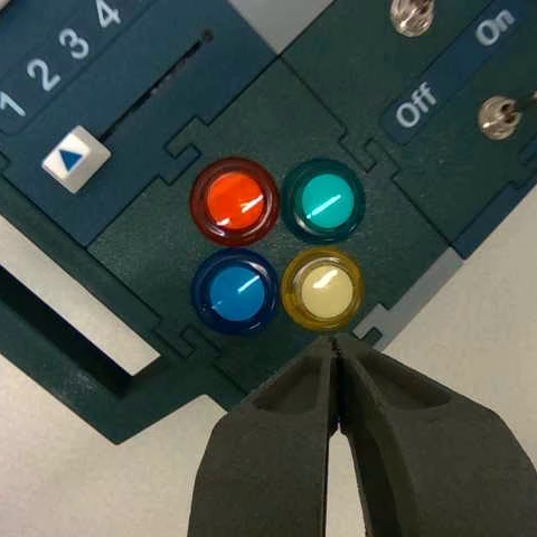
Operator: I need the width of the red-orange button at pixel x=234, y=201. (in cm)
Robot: About 3.2 cm across.
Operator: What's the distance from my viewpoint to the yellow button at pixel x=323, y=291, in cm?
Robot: Looks like 18.1 cm.
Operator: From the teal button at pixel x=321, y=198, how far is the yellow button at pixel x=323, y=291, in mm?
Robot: ~34 mm
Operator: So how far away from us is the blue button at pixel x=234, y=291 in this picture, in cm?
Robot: Somewhere near 17.5 cm.
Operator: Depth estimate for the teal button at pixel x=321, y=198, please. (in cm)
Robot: Close to 17.7 cm.
